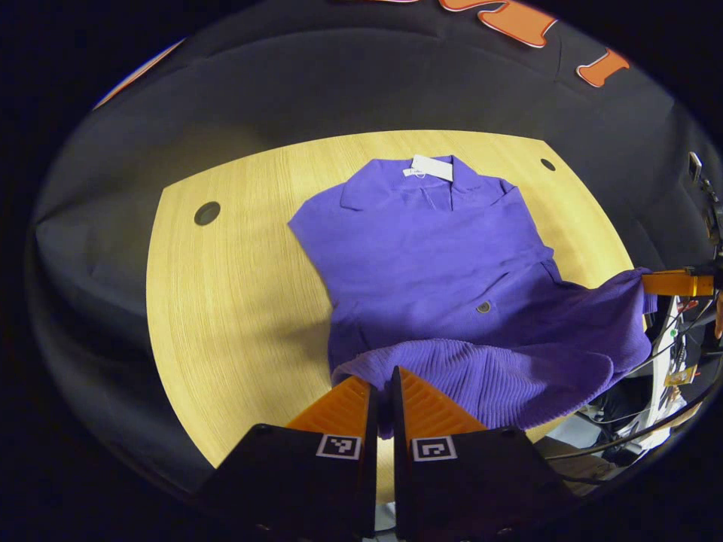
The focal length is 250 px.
Question: Check whether the distance from the camera to the spot at x=477, y=272 is below 21 inches.
Answer: Yes

Question: What distance is there between the garment at x=425, y=248 and the wooden table at x=238, y=302?
Answer: Around 12.6 inches

Question: Depth reading at the spot at x=442, y=430?
Answer: Around 2.8 inches

